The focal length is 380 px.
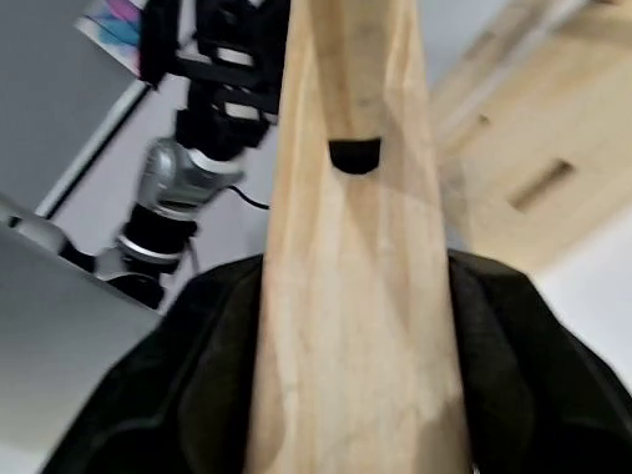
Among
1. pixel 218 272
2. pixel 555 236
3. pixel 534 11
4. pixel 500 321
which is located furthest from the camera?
pixel 534 11

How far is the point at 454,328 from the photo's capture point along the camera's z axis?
0.238 ft

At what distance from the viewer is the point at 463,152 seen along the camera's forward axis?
26.0 cm

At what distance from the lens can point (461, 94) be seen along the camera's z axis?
1.071ft

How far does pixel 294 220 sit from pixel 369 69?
35 mm

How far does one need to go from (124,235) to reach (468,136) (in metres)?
0.32

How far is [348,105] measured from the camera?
0.07m

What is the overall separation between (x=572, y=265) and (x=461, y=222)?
6.6cm

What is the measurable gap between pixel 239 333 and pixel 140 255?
1.093 feet

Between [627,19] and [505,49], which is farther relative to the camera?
[505,49]

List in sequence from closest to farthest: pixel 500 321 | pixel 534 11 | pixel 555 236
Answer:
pixel 500 321, pixel 555 236, pixel 534 11

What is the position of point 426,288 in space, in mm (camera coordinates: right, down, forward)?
(22, 10, 74)

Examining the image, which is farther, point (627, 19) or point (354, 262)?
point (627, 19)

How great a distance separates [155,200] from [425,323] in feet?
1.06

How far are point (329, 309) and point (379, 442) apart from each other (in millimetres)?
25

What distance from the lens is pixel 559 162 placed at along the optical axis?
7.74 inches

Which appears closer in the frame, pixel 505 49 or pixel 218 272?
pixel 218 272

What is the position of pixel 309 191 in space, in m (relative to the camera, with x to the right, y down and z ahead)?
(-0.001, -0.010, 0.087)

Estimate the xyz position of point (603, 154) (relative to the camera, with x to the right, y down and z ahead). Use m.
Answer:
(0.142, -0.041, 0.179)

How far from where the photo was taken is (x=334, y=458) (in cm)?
6.5

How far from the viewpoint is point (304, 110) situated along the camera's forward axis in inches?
3.87

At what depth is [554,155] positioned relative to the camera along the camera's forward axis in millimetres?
202

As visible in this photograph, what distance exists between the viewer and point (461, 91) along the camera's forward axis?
1.072 feet
